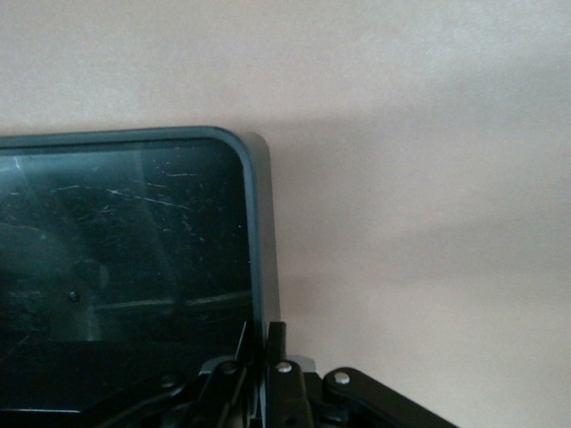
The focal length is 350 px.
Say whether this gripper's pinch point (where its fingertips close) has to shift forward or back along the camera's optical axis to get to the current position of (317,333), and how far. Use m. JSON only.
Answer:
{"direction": "forward", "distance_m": 0.077}

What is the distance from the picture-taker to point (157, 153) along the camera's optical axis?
19.6 cm

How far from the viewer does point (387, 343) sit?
0.789 feet

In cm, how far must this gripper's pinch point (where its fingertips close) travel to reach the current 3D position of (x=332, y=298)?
8.0

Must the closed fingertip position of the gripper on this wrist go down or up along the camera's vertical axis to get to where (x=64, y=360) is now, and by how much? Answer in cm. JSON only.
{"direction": "down", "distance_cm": 4.0}

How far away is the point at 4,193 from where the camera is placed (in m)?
0.207

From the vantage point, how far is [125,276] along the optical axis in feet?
0.713

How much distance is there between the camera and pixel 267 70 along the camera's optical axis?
0.630 ft

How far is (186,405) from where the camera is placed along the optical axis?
0.347ft

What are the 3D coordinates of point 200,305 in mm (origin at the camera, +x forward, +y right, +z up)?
(220, -56, -57)

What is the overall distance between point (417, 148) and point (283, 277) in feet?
0.379

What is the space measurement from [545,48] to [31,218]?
0.307 m

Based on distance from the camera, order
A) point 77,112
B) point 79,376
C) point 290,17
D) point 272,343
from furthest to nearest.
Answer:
point 79,376, point 77,112, point 290,17, point 272,343

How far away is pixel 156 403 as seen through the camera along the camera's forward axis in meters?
0.100

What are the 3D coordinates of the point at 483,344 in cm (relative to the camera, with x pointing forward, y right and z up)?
(23.5, 13.4, -8.9)

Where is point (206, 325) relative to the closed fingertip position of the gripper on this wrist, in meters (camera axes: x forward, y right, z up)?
(0.060, -0.042, -0.012)

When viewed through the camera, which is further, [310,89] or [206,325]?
[206,325]

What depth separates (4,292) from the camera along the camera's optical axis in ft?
0.737

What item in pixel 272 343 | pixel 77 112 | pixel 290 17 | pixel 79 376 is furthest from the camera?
pixel 79 376

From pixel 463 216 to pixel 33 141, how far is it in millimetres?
228

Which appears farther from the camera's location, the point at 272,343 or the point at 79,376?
the point at 79,376

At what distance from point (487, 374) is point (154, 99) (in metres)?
0.287

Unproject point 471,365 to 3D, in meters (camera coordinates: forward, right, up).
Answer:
(0.241, 0.129, -0.106)

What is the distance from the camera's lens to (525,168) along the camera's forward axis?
7.78 inches

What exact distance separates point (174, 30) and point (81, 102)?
0.232 feet

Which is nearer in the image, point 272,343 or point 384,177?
point 272,343
